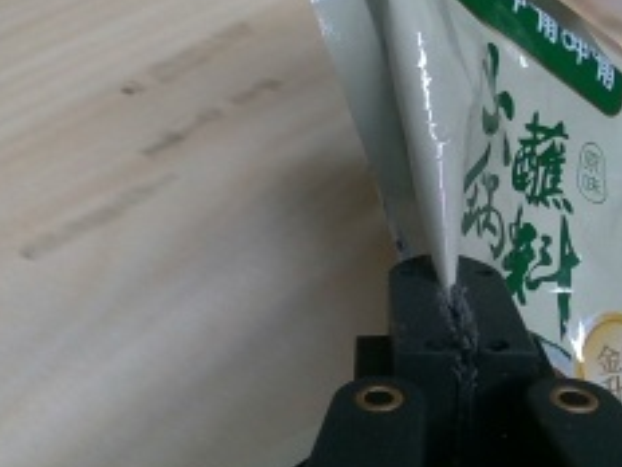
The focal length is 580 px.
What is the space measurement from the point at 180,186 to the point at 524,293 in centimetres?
11.4

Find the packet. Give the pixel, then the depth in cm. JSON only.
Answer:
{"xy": [532, 175], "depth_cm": 12.5}

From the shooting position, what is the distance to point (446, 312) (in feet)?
0.287

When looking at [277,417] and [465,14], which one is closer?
[465,14]

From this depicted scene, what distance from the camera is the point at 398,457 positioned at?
60mm

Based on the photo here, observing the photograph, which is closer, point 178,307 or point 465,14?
point 465,14

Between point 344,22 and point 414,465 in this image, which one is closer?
point 414,465

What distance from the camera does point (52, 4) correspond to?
220mm

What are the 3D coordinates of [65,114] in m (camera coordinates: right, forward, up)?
(-0.077, 0.199, 0.037)

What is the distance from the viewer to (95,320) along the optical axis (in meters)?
0.167

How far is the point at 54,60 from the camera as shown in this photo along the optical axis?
0.208 meters

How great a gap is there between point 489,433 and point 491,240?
0.046 meters

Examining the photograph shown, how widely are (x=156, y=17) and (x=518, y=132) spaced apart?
0.481ft

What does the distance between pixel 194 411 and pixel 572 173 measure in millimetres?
114

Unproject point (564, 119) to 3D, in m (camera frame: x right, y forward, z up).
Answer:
(0.061, 0.135, 0.028)

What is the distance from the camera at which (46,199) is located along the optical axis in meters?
0.184

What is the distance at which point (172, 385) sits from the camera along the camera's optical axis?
160 mm

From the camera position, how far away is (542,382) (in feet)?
0.240
